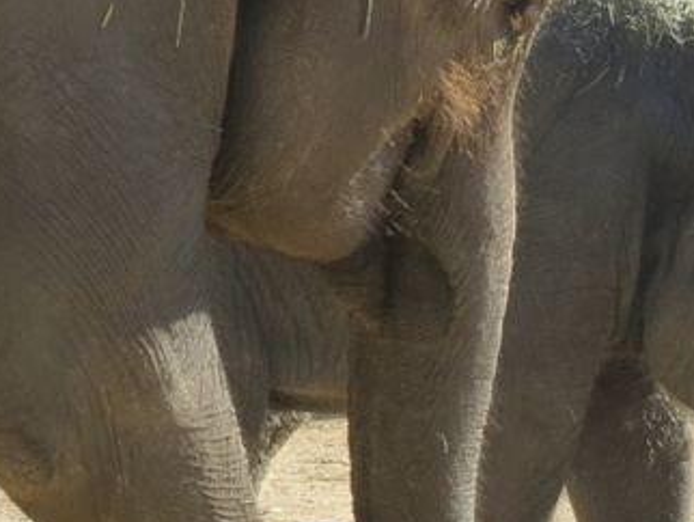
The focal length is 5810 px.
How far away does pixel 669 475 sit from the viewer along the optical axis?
12947 mm

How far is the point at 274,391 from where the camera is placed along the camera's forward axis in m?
12.2

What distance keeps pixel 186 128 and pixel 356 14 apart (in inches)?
17.5

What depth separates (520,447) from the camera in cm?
1228

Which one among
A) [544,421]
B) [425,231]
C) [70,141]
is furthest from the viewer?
[544,421]

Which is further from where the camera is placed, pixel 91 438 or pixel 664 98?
pixel 664 98

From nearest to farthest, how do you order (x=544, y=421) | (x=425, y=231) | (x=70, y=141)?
(x=70, y=141), (x=425, y=231), (x=544, y=421)

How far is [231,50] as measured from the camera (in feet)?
23.6

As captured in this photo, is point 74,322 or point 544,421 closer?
point 74,322

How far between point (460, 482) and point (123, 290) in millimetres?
1469

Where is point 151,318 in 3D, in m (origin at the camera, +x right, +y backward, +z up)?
(-0.23, -6.94, -0.07)

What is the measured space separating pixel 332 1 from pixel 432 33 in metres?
0.32

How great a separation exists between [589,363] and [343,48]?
17.3ft

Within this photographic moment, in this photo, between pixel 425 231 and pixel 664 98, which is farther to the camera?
pixel 664 98

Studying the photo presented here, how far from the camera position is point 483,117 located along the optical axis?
7.98 metres

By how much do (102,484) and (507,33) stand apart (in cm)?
119

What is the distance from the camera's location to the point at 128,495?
6.98 m

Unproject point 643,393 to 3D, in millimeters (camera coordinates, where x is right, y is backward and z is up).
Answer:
(677, -13296, -303)

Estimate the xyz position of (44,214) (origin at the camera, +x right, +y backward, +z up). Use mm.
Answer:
(-353, -6767, 54)

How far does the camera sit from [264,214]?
762 cm

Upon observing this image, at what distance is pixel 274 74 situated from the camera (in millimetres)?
7309

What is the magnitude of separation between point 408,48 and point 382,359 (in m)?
0.88

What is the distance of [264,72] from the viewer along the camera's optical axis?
7.30 metres
